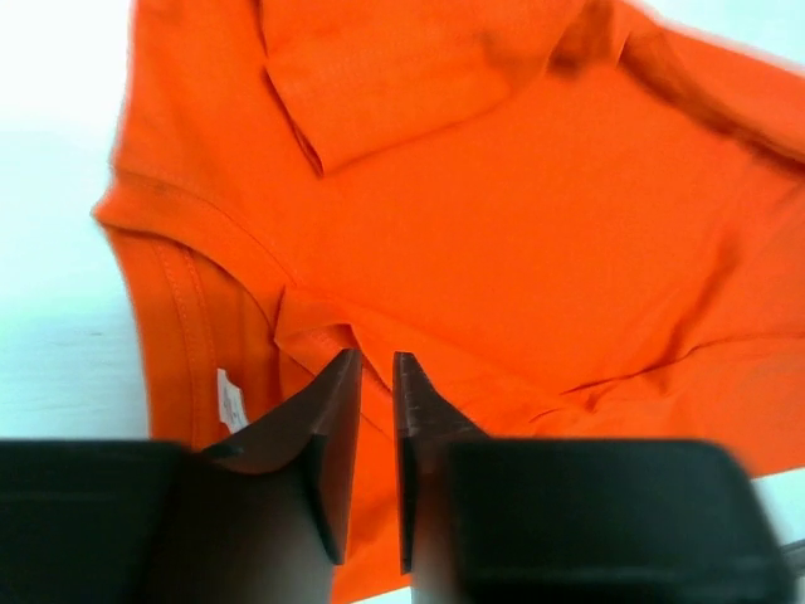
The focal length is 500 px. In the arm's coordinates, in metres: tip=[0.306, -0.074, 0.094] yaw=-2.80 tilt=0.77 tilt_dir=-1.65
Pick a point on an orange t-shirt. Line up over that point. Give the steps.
Orange t-shirt: pixel (544, 195)
Spot straight below the gripper: (318, 311)
Error right in the image: about 0.121 m
Error up in the image: about 0.053 m
Image right, in the arm's axes = (cos(yaw), sin(yaw)) = (cos(-2.80), sin(-2.80)) = (-0.942, -0.335)
Image up, in the arm's axes = (-sin(yaw), cos(yaw)) = (0.335, -0.942)
Move = error right * image right + error up * image up = 0.121 * (-0.942, -0.335) + 0.053 * (0.335, -0.942) = (-0.096, -0.090) m
Target = tip + move = (0.306, -0.074) + (-0.096, -0.090) = (0.210, -0.164) m
Length of the move = sqrt((-0.096)^2 + (-0.090)^2) = 0.132 m
Already lined up (within 0.02 m)? 0.132 >= 0.02, so no
